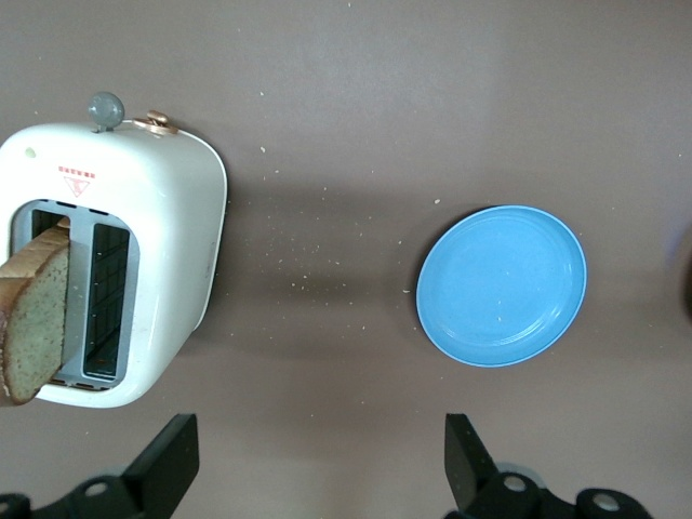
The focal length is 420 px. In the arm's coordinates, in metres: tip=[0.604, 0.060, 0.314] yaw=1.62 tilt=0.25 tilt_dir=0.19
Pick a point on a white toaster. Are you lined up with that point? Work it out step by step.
White toaster: pixel (162, 217)
Spot straight below the gripper: (328, 224)
Error right in the picture ~ -0.116 m
Error up in the picture ~ 0.048 m
Picture right, in the arm's axes = (cos(yaw), sin(yaw)) = (cos(1.62), sin(1.62)) = (-0.049, 0.999)
Picture up, in the arm's axes = (-sin(yaw), cos(yaw)) = (-0.999, -0.049)
Move = error right * picture right + error up * picture up = -0.116 * (-0.049, 0.999) + 0.048 * (-0.999, -0.049) = (-0.042, -0.118) m
New position = tip + move = (0.604, 0.060) + (-0.042, -0.118) = (0.562, -0.058) m
Length of the move = sqrt((-0.042)**2 + (-0.118)**2) = 0.125 m
Lined up (within 0.02 m)? 0.125 >= 0.02, so no
